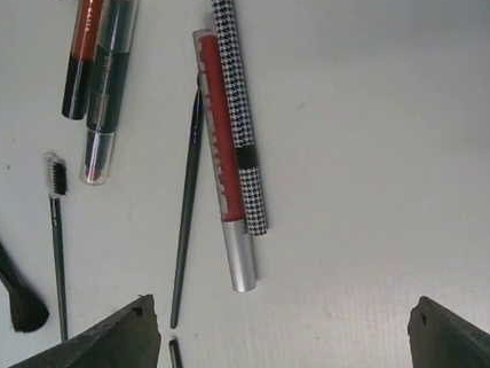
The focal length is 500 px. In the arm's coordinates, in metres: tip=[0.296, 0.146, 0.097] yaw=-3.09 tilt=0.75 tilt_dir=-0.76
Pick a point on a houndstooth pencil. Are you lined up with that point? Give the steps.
Houndstooth pencil: pixel (243, 139)
Spot straight below the gripper: (393, 223)
Offset right in the picture ~ -0.076 m
Offset up in the picture ~ 0.032 m
Picture right, in the arm's axes = (cos(yaw), sin(yaw)) = (cos(-3.09), sin(-3.09)) = (-0.999, -0.052)
Picture up, in the arm's axes = (-sin(yaw), cos(yaw)) = (0.052, -0.999)
Move = offset right * picture right + offset up * picture up = -0.076 * (-0.999, -0.052) + 0.032 * (0.052, -0.999) = (0.078, -0.028) m
New position = tip + move = (0.296, 0.146) + (0.078, -0.028) = (0.374, 0.118) m
Length of the move = sqrt(0.078**2 + (-0.028)**2) = 0.083 m
Lined up (within 0.02 m)? 0.083 >= 0.02, so no
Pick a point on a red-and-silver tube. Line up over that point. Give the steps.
Red-and-silver tube: pixel (205, 39)
Spot straight below the gripper: (393, 223)
Offset right in the picture ~ -0.095 m
Offset up in the picture ~ 0.077 m
Picture right, in the arm's axes = (cos(yaw), sin(yaw)) = (cos(-3.09), sin(-3.09)) = (-0.999, -0.052)
Picture up, in the arm's axes = (-sin(yaw), cos(yaw)) = (0.052, -0.999)
Move = offset right * picture right + offset up * picture up = -0.095 * (-0.999, -0.052) + 0.077 * (0.052, -0.999) = (0.099, -0.072) m
New position = tip + move = (0.296, 0.146) + (0.099, -0.072) = (0.395, 0.074) m
Length of the move = sqrt(0.099**2 + (-0.072)**2) = 0.122 m
Lined up before moving (within 0.02 m)? 0.122 >= 0.02, so no
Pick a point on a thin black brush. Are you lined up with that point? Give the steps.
Thin black brush: pixel (54, 163)
Spot straight below the gripper: (393, 223)
Offset right in the picture ~ -0.241 m
Offset up in the picture ~ 0.001 m
Picture right, in the arm's axes = (cos(yaw), sin(yaw)) = (cos(-3.09), sin(-3.09)) = (-0.999, -0.052)
Picture up, in the arm's axes = (-sin(yaw), cos(yaw)) = (0.052, -0.999)
Move = offset right * picture right + offset up * picture up = -0.241 * (-0.999, -0.052) + 0.001 * (0.052, -0.999) = (0.241, 0.012) m
New position = tip + move = (0.296, 0.146) + (0.241, 0.012) = (0.537, 0.158) m
Length of the move = sqrt(0.241**2 + 0.012**2) = 0.241 m
Lined up (within 0.02 m)? 0.241 >= 0.02, so no
